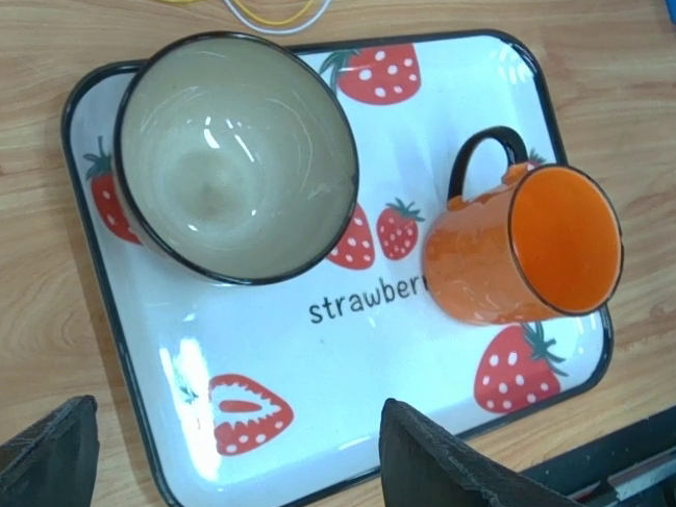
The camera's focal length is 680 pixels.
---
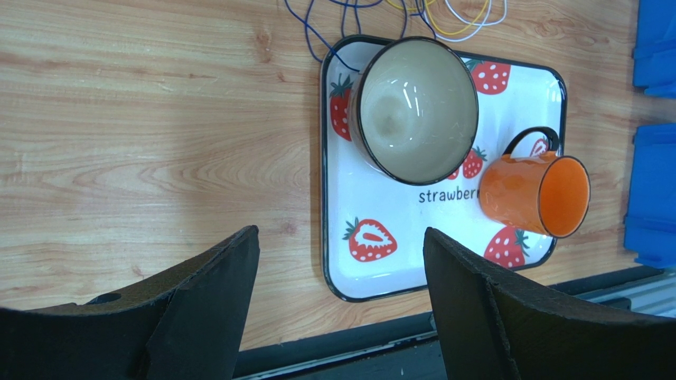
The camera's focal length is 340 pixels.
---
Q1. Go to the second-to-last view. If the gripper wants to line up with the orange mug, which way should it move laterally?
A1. right

